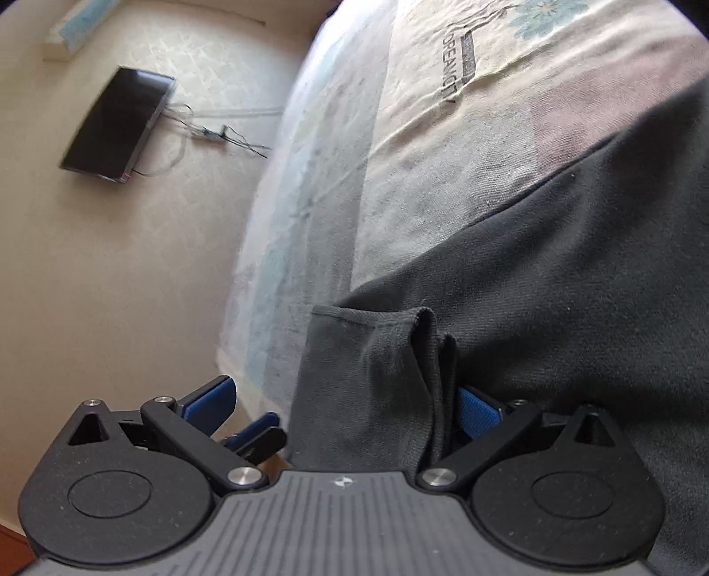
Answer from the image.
camera to the spot at pixel (486, 425) distance pls
A) 5 centimeters
B) 9 centimeters
B
Say the depth of the spot at pixel (122, 155).
A) 71 centimeters
B) 128 centimeters
C) 408 centimeters
D) 228 centimeters
B
From the camera's viewpoint, is the spot at pixel (231, 83) closer in than the spot at pixel (259, 372)?
A) No
B) Yes
A
For this image, determine the depth of the spot at pixel (203, 194).
A) 673 centimeters
B) 1390 centimeters
C) 326 centimeters
D) 158 centimeters
D
